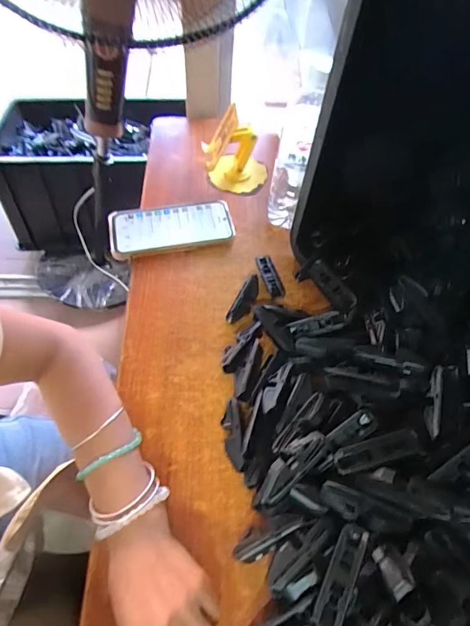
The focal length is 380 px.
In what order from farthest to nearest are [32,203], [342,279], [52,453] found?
[32,203], [52,453], [342,279]

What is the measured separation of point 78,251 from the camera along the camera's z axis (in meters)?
1.191

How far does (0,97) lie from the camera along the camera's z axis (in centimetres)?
122.6

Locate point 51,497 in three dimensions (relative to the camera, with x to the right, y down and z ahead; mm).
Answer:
(-226, 228, 470)

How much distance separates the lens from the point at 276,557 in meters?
0.317

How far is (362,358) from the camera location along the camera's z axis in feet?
1.292

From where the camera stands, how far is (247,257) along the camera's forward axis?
1.710 feet

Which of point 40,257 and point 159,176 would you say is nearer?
point 159,176

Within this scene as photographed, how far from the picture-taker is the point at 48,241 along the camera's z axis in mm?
1187

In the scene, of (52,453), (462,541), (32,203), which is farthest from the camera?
(32,203)

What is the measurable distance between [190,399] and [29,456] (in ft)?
0.799

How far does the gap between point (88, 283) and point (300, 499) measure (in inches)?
37.91

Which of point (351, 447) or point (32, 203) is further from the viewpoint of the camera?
point (32, 203)

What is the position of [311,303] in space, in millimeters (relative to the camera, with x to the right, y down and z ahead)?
(98, -12, 490)

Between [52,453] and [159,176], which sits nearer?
[52,453]

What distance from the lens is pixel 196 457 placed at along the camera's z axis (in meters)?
0.387

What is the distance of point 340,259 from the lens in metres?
0.466

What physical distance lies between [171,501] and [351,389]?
207 millimetres

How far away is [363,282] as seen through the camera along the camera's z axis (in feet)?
1.513

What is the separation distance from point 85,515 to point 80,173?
0.818 meters

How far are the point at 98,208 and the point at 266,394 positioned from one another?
2.783 ft

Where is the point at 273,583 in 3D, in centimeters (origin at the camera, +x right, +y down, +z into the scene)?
(3.1, 21.7, 30.4)

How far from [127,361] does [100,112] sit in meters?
0.533
